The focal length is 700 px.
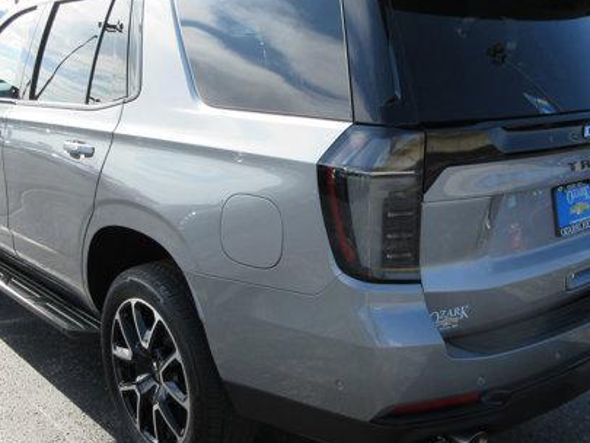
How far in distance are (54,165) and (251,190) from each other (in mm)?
1394

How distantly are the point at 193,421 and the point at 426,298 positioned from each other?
1.06m

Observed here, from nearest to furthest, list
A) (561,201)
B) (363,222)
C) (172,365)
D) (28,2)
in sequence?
(363,222)
(561,201)
(172,365)
(28,2)

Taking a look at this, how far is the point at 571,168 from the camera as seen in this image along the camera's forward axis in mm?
2281

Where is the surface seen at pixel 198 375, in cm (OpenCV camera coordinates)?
(-33, 54, 246)

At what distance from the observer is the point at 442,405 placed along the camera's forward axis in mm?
2046

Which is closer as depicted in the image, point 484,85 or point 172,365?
point 484,85

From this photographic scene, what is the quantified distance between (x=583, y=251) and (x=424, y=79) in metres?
0.89

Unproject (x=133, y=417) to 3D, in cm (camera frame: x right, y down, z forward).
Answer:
(-68, 82, 296)

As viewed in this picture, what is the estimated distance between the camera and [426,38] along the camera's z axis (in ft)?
6.78

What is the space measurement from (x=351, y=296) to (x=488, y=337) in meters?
0.49

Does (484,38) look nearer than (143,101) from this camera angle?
Yes

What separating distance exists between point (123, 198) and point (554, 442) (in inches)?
83.2

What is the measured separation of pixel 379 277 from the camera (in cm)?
195

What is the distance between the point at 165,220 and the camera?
2.48 metres

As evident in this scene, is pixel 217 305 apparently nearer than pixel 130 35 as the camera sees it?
Yes

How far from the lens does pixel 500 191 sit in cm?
208

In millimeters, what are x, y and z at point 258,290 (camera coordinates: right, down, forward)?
(-112, 213, 2172)

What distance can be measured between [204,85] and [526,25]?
1.13 m

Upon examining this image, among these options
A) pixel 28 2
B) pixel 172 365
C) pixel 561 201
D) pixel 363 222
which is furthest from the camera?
pixel 28 2

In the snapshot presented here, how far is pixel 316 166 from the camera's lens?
1.99m

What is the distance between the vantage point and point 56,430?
10.4 feet

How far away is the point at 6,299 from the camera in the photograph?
484cm
